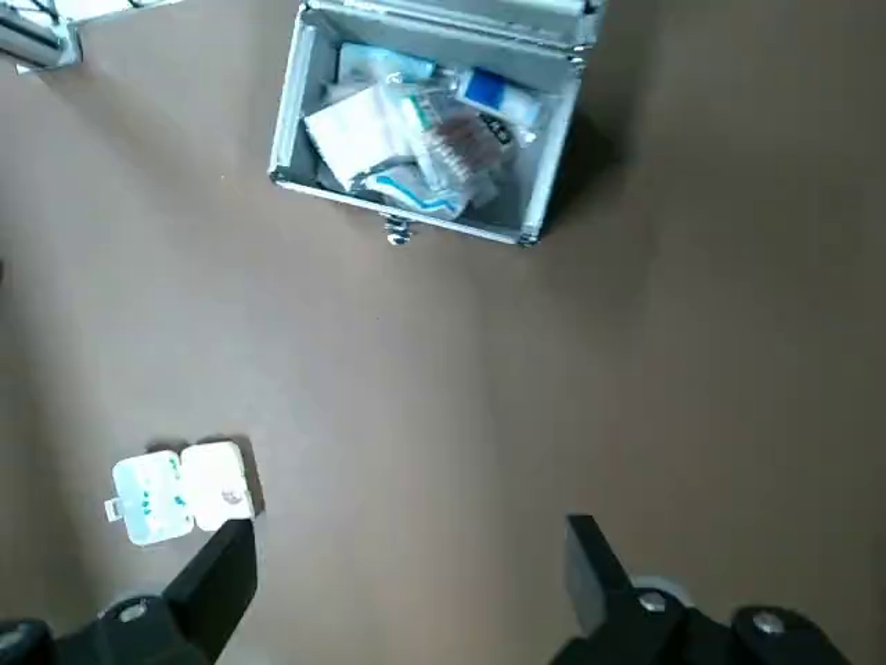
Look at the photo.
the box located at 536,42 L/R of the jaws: Right.
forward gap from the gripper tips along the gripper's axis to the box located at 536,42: 0.312m.
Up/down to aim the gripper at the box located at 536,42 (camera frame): Up.
